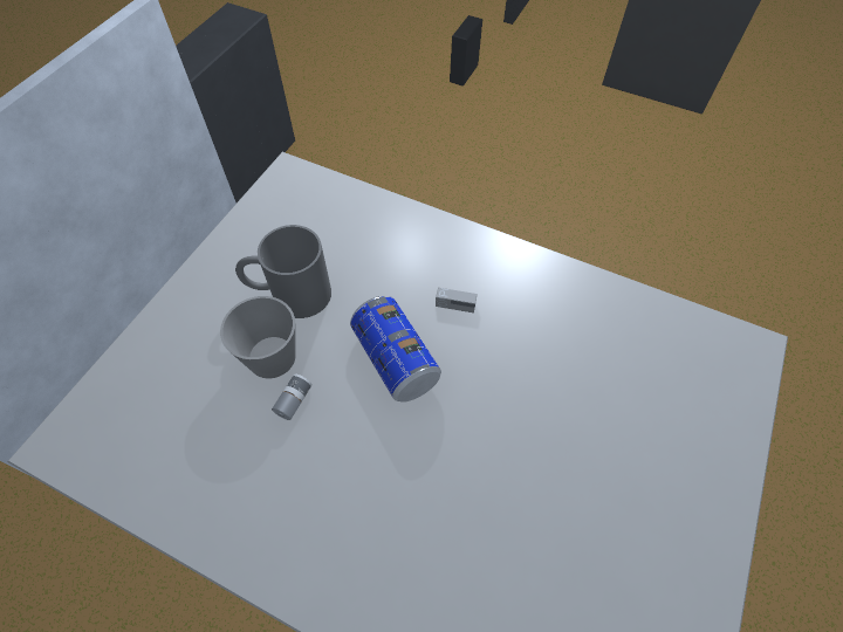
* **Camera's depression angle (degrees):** 58
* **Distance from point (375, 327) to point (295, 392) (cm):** 12.3
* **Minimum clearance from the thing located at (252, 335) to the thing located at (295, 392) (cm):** 1.4
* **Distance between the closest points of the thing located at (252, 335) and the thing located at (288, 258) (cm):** 2.0
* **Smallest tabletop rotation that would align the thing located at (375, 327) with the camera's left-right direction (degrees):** 60
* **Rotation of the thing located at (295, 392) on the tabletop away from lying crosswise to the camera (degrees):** 65
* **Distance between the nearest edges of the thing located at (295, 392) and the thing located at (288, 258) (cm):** 9.2
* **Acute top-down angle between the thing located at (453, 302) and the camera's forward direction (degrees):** 80
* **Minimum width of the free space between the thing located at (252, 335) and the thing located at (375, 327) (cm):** 6.8
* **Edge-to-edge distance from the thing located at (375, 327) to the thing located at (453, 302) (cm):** 5.4
